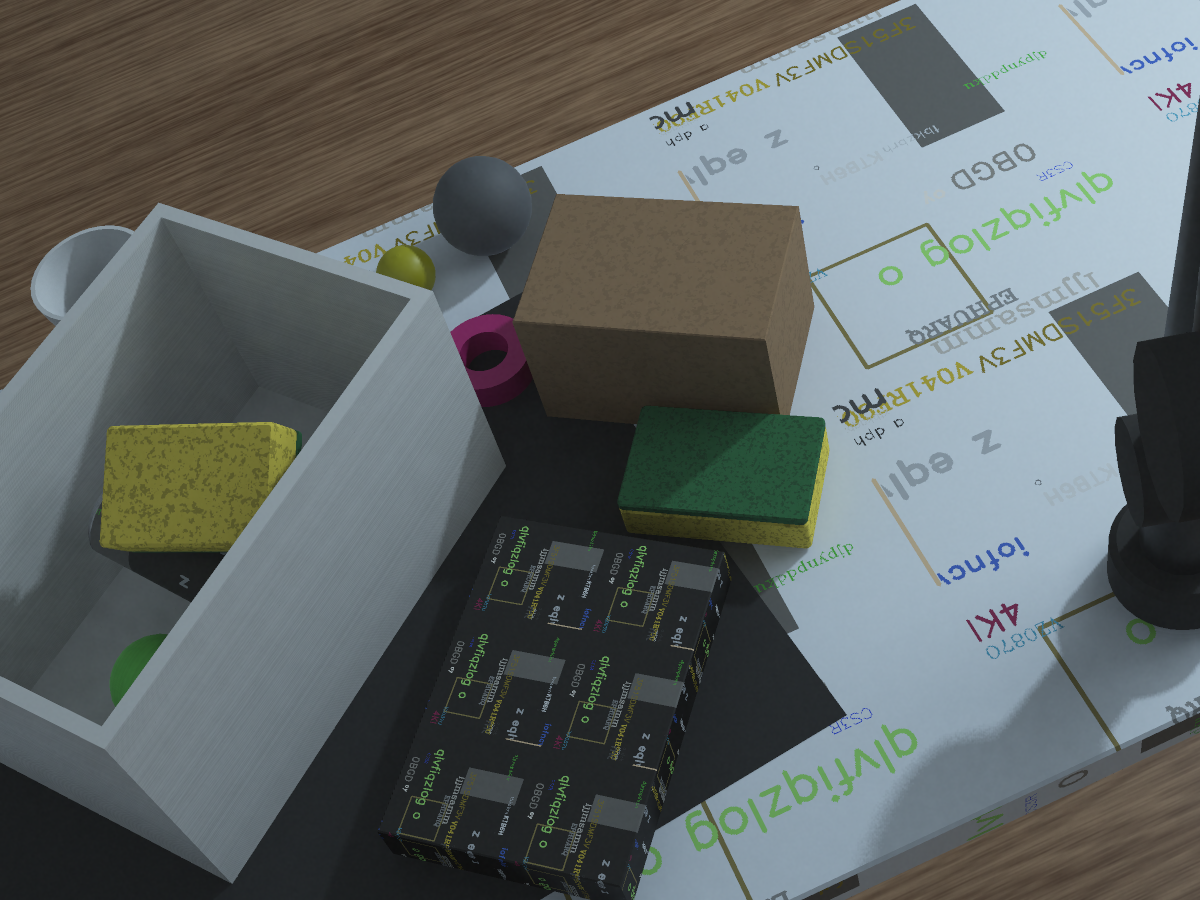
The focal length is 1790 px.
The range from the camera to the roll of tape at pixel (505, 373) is 1.136 metres.
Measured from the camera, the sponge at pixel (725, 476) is 1.042 metres away.
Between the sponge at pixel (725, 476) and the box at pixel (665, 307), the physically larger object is the box.
